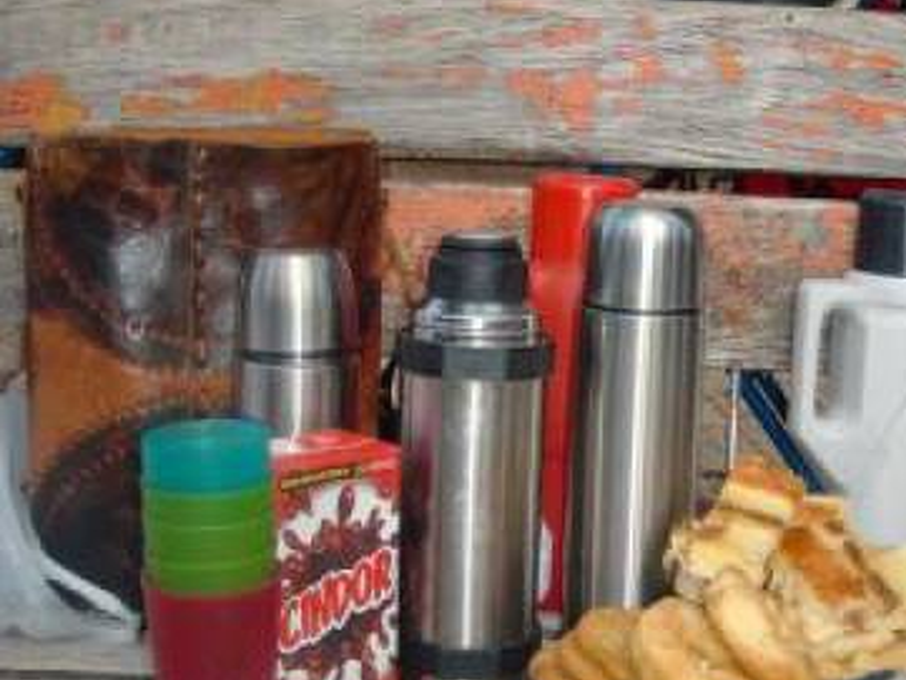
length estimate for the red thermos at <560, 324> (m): 0.3
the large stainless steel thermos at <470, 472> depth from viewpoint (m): 1.4
